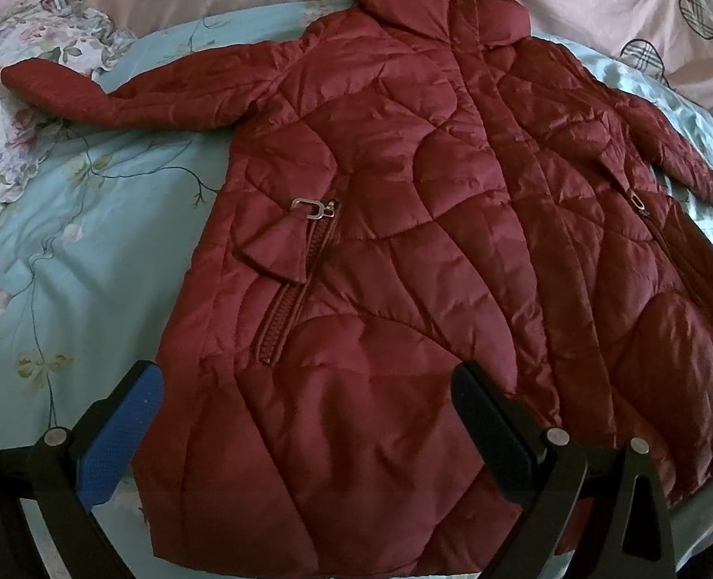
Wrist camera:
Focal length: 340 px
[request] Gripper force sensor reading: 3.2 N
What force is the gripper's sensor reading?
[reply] The gripper's force sensor reads 3.2 N.
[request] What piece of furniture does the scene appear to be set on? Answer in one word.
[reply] Bed
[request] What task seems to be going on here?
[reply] Handling or folding a coat
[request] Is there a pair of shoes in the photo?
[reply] No, there are no shoes in view.
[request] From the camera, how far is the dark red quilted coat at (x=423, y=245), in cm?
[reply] 21.9
